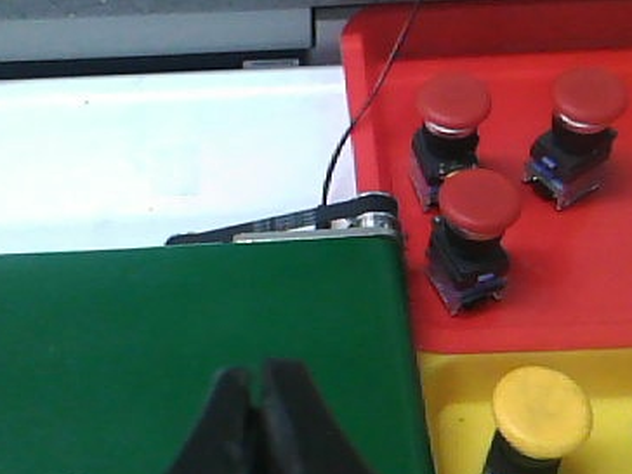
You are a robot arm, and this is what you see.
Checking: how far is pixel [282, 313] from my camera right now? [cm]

37.9 centimeters.

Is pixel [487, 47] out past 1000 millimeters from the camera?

No.

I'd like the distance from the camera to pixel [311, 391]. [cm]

10.4 centimeters.

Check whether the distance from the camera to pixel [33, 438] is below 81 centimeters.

Yes.

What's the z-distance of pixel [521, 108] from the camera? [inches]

21.4 inches.

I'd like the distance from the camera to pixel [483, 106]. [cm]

44.0 centimeters.

